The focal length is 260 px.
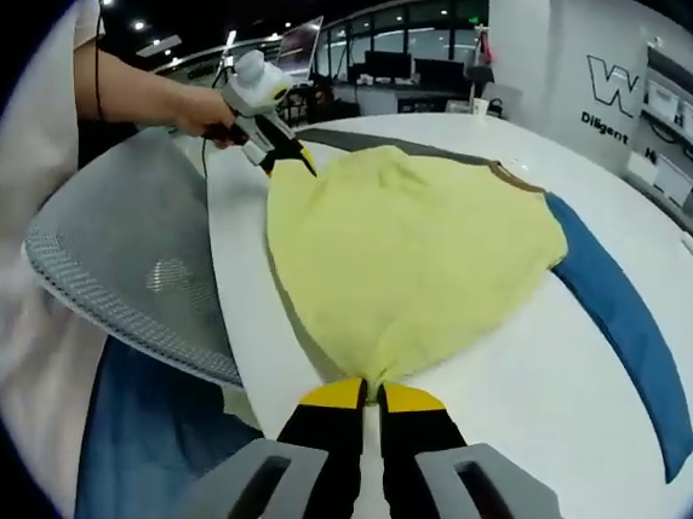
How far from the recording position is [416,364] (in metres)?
0.14

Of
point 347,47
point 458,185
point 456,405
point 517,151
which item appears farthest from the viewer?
point 347,47

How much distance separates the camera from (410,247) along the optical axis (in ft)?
0.71

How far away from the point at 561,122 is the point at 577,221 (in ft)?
8.31

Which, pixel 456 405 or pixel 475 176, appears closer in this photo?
pixel 456 405

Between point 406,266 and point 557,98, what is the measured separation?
283.0 cm

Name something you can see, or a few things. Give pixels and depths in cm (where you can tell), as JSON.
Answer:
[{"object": "garment", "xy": [413, 252], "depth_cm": 21.2}, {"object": "blue strip", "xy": [624, 326]}]

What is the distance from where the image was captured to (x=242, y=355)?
0.547 feet

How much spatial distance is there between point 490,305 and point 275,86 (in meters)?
0.33

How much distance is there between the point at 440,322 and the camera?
0.514 ft

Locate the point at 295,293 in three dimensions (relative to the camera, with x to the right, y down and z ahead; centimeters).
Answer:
(-4.0, 2.6, 19.4)

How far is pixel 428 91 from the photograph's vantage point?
1992 millimetres

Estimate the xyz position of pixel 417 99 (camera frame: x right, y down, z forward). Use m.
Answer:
(0.636, -1.516, 2.011)

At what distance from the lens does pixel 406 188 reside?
1.025 feet

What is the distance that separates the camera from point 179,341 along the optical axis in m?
0.13

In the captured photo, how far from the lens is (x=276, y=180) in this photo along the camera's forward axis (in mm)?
288

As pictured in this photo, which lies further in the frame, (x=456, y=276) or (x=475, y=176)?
(x=475, y=176)

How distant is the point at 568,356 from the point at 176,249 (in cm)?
36.2
